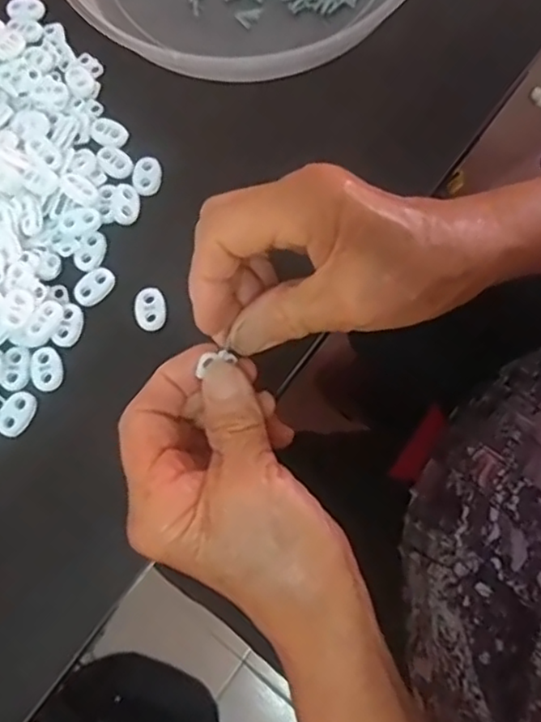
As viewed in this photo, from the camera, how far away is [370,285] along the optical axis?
236mm

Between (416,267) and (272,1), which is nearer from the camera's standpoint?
(416,267)

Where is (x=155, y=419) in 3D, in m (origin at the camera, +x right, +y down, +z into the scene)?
(-0.044, 0.022, 0.255)

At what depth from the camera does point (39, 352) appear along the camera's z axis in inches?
13.20

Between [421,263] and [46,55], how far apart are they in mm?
278

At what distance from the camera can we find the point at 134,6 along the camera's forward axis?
384mm

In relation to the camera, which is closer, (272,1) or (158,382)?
(158,382)

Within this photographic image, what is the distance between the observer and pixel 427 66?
15.65 inches

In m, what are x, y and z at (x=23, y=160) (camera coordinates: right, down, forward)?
(-0.133, -0.109, 0.343)

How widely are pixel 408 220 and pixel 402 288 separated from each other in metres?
0.026

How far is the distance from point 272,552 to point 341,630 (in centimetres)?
4.1

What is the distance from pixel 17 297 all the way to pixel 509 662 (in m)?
0.297

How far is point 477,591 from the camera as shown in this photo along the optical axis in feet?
1.101

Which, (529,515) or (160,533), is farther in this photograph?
(529,515)

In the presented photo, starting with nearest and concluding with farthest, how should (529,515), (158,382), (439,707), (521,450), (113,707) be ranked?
(158,382) < (529,515) < (521,450) < (439,707) < (113,707)

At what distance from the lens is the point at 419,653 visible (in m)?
0.405

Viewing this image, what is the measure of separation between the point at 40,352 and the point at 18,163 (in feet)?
0.336

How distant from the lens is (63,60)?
37.4cm

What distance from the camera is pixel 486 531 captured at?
1.118ft

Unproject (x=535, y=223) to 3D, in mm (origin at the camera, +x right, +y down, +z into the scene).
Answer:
(107, -56, 250)

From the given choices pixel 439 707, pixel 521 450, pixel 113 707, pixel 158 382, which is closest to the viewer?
pixel 158 382

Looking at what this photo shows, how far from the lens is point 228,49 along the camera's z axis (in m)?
0.371

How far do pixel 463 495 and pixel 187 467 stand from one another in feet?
0.636
